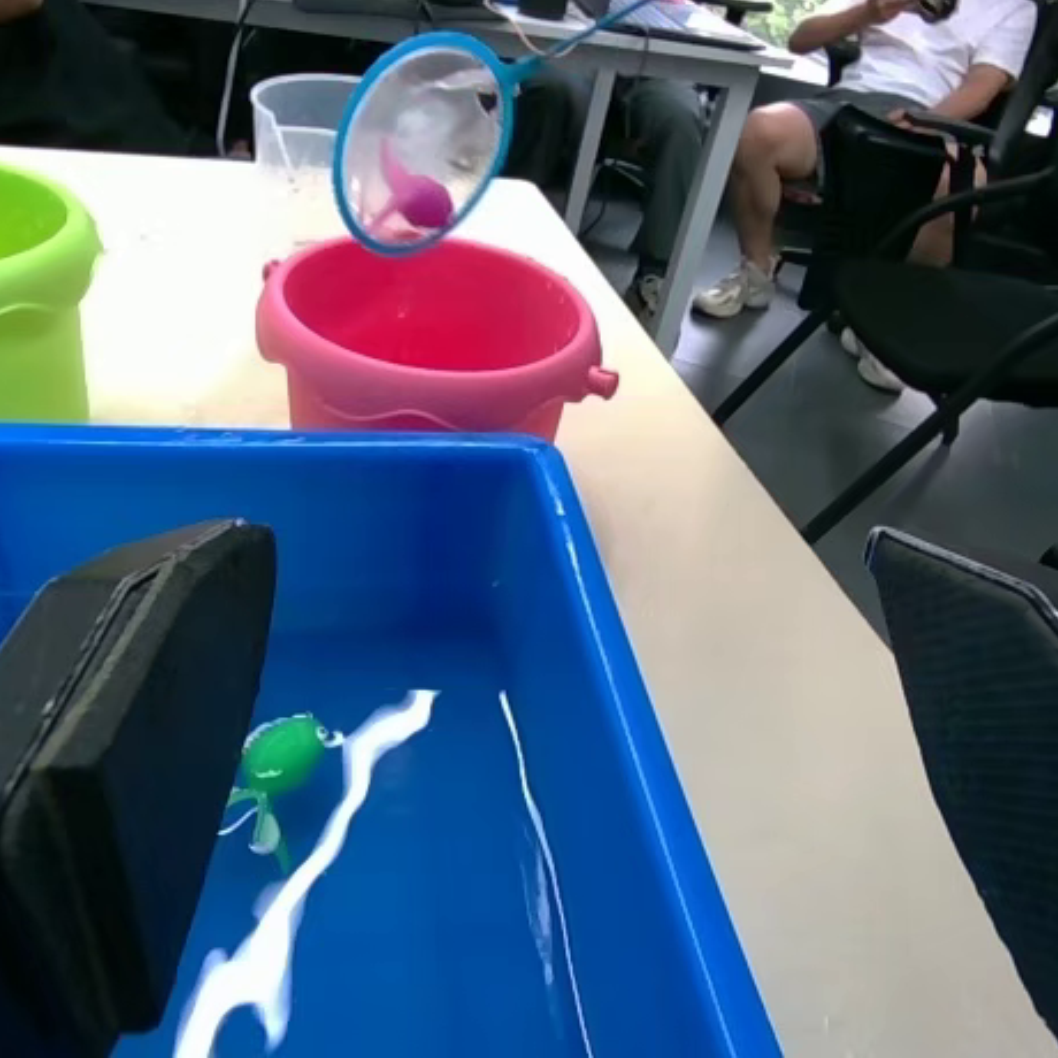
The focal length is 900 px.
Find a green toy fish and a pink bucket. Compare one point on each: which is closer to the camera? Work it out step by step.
Green toy fish: at (281, 748), depth ≈ 21.3 cm
Pink bucket: at (461, 334), depth ≈ 35.7 cm
Comparison: 21.3 < 35.7
Closer to the camera: green toy fish
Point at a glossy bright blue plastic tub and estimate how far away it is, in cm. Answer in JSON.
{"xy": [440, 569], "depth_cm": 26.3}
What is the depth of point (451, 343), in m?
0.36
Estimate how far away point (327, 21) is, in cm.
100.0
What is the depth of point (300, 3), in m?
0.98
